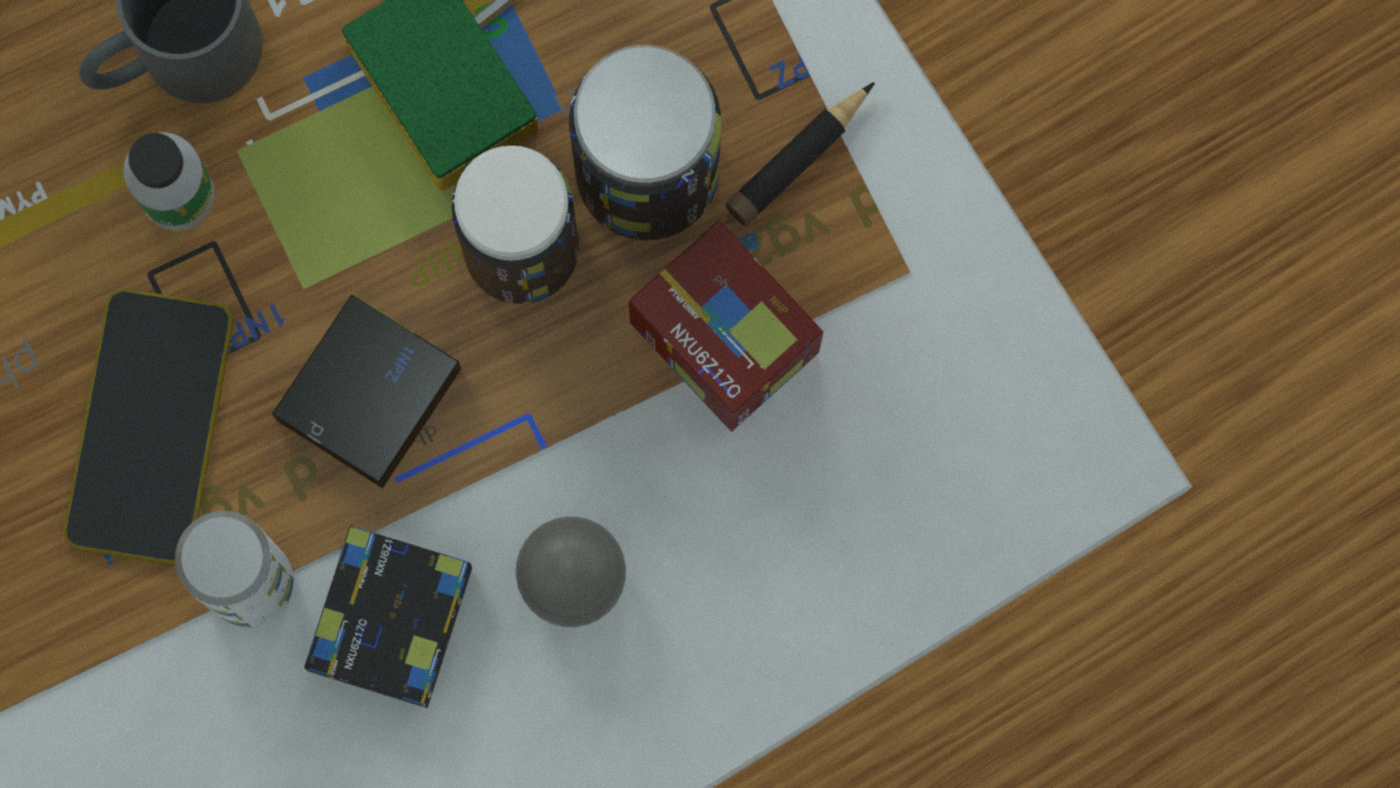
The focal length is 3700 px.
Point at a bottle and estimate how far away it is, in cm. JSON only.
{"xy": [169, 181], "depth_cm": 212.7}
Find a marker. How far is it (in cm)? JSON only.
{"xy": [794, 158], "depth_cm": 220.8}
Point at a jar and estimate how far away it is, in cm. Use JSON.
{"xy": [645, 142], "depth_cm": 207.1}
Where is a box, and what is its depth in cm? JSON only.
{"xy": [725, 325], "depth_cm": 213.6}
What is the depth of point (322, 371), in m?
2.177
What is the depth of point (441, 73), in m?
2.194
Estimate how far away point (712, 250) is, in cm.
214.3
